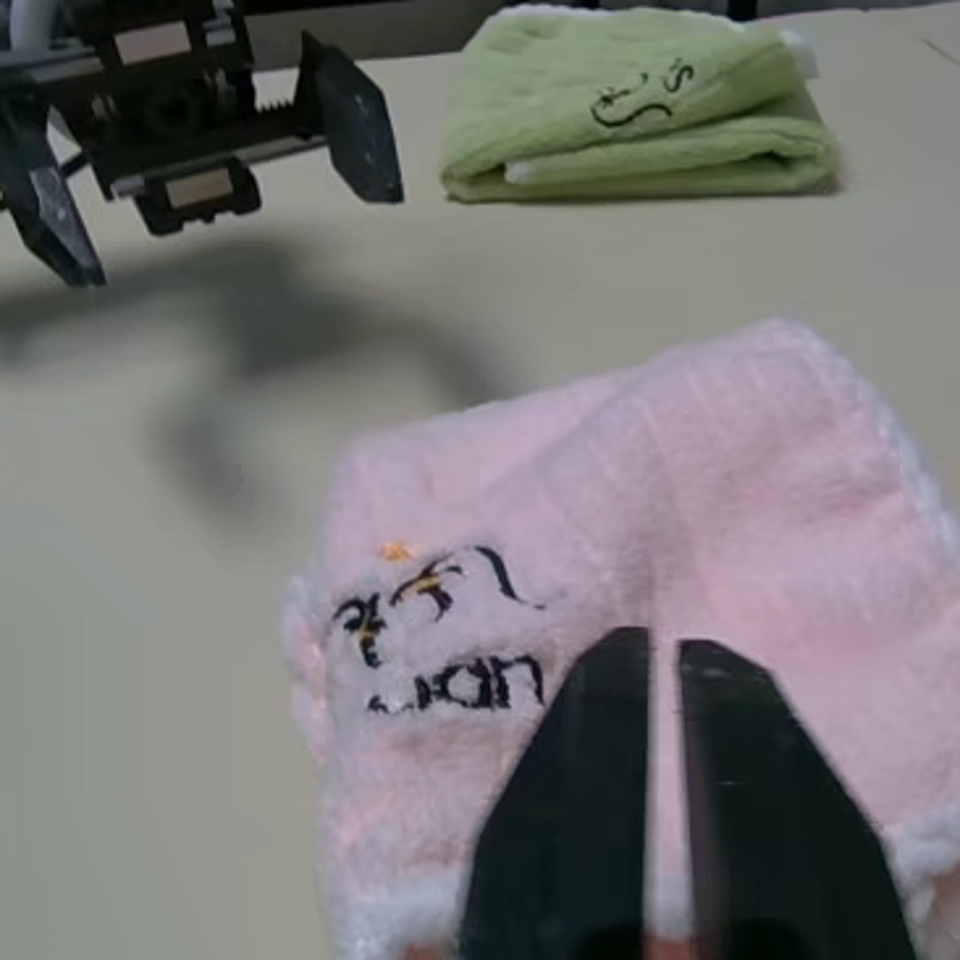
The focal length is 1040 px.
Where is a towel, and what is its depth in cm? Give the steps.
Location: (578, 103)
Opposite edges: (453, 104), (807, 97)
Span in the image = √((807 − 453)² + (104 − 97)²) = 354 px
Physical span ≈ 16.0 cm
Distance = focal length × physical span ÷ span in the image = 1040 × 16.0 ÷ 354 = 47.0 cm
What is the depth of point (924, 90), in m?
0.573
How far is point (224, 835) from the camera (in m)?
0.210
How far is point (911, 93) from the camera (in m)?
0.569
